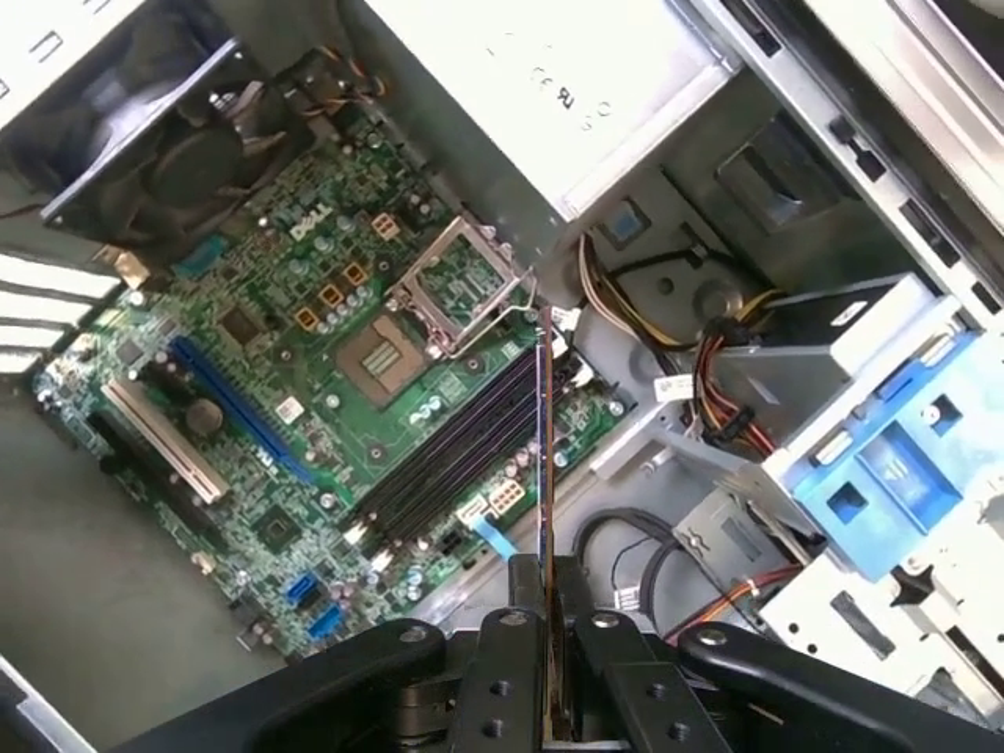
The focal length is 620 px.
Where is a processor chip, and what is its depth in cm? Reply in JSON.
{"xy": [381, 360], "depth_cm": 35.1}
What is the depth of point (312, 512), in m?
0.35
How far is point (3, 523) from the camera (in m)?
0.27
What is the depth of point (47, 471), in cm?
31.8
